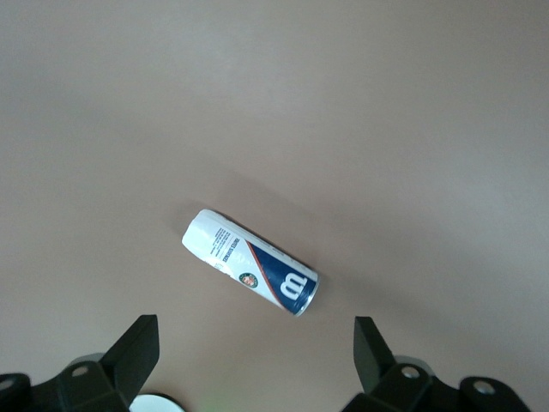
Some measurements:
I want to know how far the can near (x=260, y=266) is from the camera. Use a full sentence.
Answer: The distance between the lens and the can near (x=260, y=266) is 48.7 cm.
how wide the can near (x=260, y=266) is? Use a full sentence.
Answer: The can near (x=260, y=266) measures 7.1 cm across.
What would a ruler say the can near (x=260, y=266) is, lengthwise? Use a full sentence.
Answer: In the real world, the longest dimension of the can near (x=260, y=266) is about 21.2 cm.
